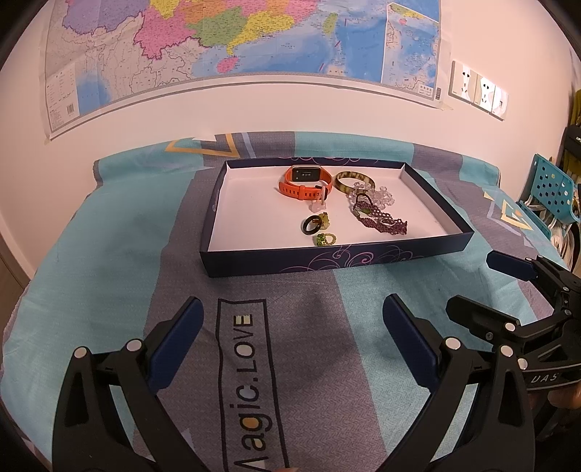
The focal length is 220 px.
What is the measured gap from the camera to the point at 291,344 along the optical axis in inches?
5.80

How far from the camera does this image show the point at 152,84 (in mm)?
275

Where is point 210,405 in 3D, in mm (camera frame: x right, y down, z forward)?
(-53, 111, 106)

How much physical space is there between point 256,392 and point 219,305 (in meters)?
0.076

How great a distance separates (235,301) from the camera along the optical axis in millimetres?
171

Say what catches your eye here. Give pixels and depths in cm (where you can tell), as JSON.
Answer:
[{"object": "green ring", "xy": [325, 239]}, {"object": "dark blue tray", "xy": [338, 260], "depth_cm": 19.2}, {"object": "map", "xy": [236, 47], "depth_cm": 26.5}, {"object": "black ring", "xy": [312, 225]}, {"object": "cloth", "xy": [247, 349], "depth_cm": 14.1}, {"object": "teal perforated chair", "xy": [552, 192]}]

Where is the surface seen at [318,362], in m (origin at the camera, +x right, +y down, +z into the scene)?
(0.018, 0.089, 0.137)

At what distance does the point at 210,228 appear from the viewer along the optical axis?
0.200 metres

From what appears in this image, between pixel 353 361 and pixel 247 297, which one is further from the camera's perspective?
pixel 247 297

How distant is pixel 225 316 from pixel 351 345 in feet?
0.321

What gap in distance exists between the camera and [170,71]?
26.9cm

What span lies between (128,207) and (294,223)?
25.0 centimetres

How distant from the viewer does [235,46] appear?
26.3cm

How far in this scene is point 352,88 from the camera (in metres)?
0.332

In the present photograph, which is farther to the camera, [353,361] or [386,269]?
[386,269]

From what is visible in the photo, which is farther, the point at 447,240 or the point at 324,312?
the point at 447,240

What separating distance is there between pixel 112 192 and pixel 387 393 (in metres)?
0.473

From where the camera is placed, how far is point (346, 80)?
321 millimetres
